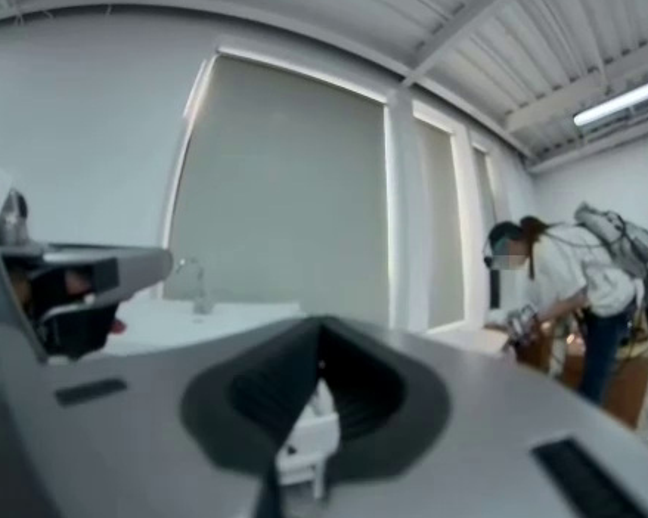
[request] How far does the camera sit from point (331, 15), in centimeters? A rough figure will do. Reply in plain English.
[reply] About 107 cm.
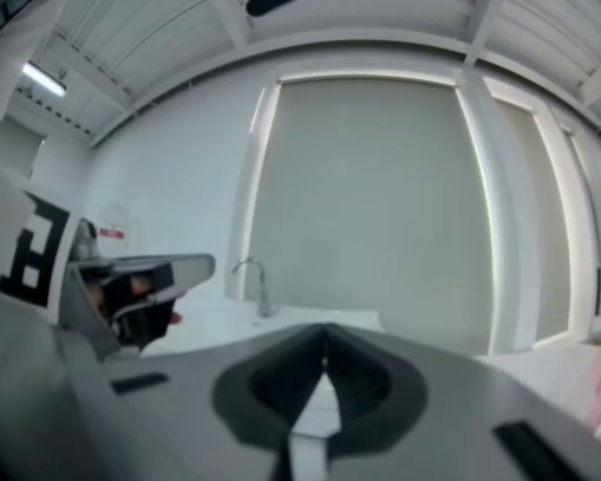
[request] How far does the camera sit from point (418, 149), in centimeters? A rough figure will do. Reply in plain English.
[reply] About 91 cm.
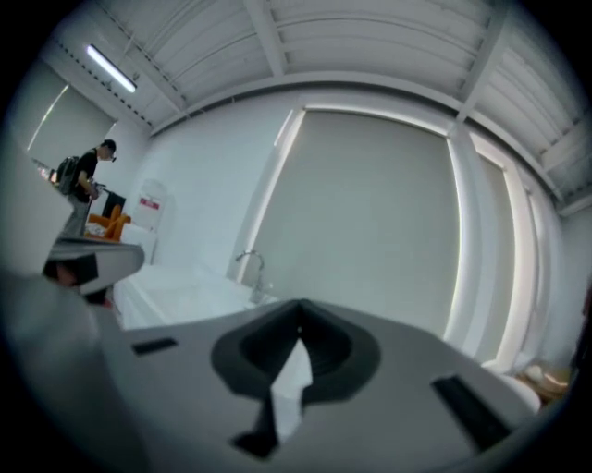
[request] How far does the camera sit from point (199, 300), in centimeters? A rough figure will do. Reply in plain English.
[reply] About 53 cm.
